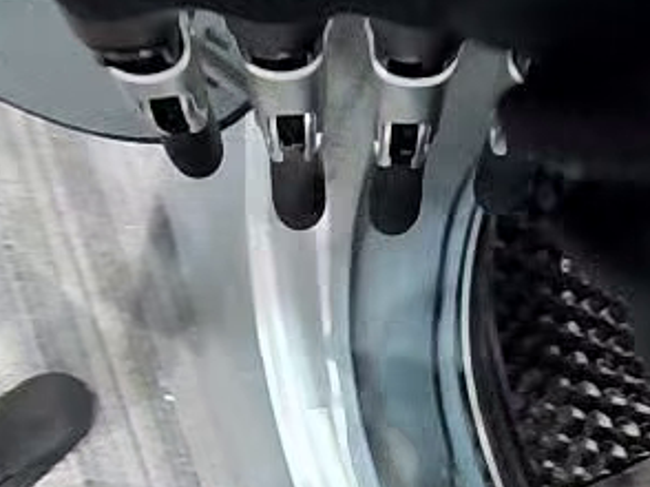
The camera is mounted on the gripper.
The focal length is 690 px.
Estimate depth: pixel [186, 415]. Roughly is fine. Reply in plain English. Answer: Looking through the camera, pixel [186, 415] is about 23 inches away.
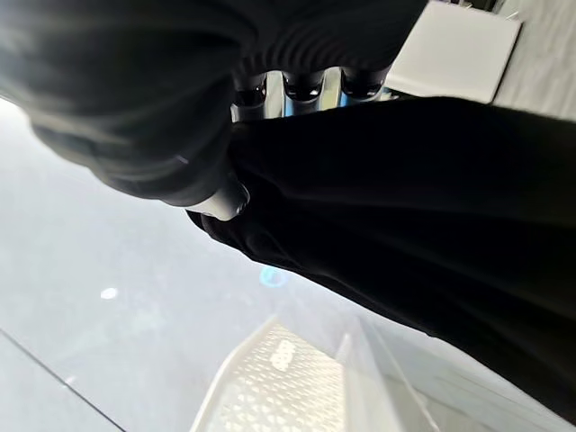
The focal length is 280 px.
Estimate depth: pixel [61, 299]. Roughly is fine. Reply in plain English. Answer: Looking through the camera, pixel [61, 299] is about 27 inches away.
